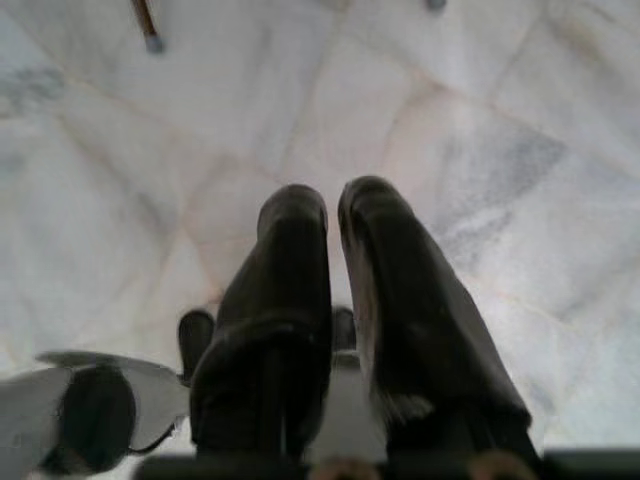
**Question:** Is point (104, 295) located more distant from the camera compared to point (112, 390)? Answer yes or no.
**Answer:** Yes.

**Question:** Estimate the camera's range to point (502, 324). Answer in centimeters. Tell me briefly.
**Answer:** The camera sees point (502, 324) at a depth of 62 cm.

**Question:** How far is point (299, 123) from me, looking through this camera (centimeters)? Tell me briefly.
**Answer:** In camera coordinates, point (299, 123) has a depth of 64 cm.

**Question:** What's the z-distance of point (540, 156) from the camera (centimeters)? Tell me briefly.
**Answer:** Point (540, 156) appears at a camera distance of 61 cm.

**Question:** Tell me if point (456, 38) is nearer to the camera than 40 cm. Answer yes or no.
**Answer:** No.

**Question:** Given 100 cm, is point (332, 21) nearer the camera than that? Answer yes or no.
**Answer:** Yes.

